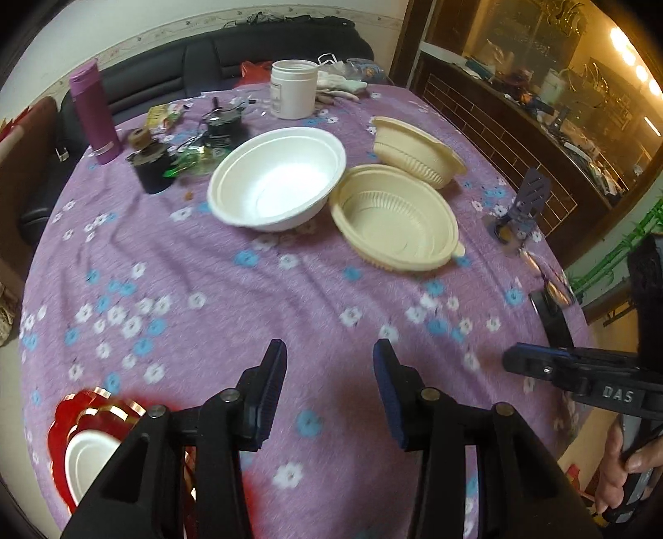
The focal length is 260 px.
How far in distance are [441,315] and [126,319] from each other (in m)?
0.33

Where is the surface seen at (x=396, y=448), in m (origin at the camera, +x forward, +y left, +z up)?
(0.184, -0.059, -0.151)

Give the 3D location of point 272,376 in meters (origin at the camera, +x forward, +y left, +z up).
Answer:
(0.092, 0.023, -0.038)

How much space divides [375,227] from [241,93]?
0.45 meters

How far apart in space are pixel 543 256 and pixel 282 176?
0.42 meters

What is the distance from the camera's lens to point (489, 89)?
0.66 metres

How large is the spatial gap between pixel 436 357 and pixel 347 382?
0.09 m

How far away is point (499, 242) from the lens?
12.76 inches

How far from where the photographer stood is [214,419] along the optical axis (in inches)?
2.47

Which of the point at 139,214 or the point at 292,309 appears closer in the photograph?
the point at 292,309

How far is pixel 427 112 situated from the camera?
0.46 metres

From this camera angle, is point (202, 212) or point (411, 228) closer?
point (202, 212)

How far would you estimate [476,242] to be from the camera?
0.30m

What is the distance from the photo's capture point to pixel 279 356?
10.6 centimetres

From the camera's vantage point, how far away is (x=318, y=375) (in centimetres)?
21.1

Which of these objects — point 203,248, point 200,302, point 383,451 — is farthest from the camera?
point 203,248

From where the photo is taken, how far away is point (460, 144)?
16.51 inches

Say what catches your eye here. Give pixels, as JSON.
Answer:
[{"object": "scalloped red plate", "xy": [89, 412]}, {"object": "white plate", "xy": [89, 460]}]
